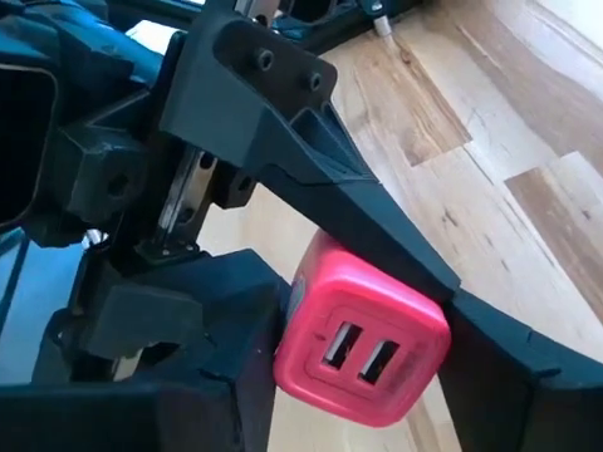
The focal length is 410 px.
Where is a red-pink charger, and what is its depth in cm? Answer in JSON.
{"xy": [364, 345], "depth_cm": 8.2}
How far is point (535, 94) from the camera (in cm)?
26.7
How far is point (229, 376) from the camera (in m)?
0.060
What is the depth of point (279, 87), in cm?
10.7
